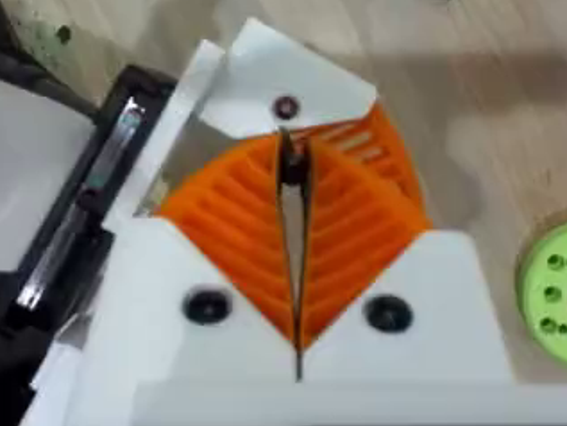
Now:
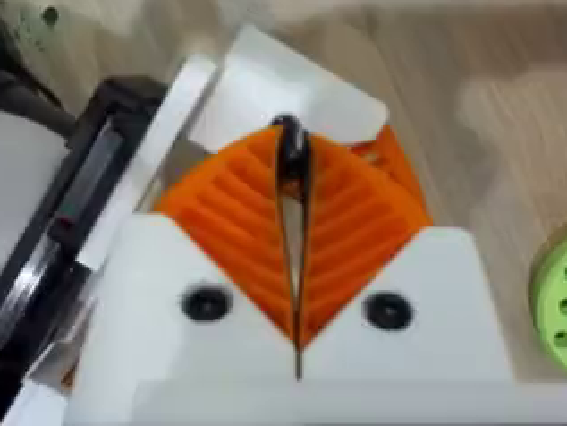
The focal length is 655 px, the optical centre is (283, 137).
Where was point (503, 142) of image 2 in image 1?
[486, 142]
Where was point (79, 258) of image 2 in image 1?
[105, 225]
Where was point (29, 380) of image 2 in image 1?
[56, 344]
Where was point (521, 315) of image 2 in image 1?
[510, 307]
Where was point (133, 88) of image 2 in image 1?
[150, 73]
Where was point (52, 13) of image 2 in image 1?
[66, 31]
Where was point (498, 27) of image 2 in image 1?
[478, 37]
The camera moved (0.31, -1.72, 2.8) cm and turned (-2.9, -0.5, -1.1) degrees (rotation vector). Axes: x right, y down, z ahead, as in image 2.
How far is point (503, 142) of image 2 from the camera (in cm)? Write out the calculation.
Same point in image 1: (486, 142)
Lens distortion: small
Corrected for the turn = (486, 142) rotated by (2.9, 0.5, 1.1) degrees = (493, 113)
Parallax in y = 113 - 142 = -29 px
Pixels from centre = 113 - 137 = -24 px
Depth = (focal length · move down - pixels from centre · move ahead) / parallax = (655 · (-1.72) - (-24) · 2.8) / (-29) = (-1126.6 - (-67.2)) / (-29) = -1059.4 / (-29) = 36.5 cm
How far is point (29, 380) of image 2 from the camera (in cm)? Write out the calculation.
Same point in image 1: (56, 344)
Lens distortion: small
Corrected for the turn = (56, 344) rotated by (2.9, 0.5, 1.1) degrees = (62, 303)
Parallax in y = 303 - 380 = -77 px
Pixels from centre = 303 - 137 = 166 px
Depth = (focal length · move down - pixels from centre · move ahead) / parallax = (655 · (-1.72) - 166 · 2.8) / (-77) = (-1126.6 - 464.8) / (-77) = -1591.4 / (-77) = 20.7 cm
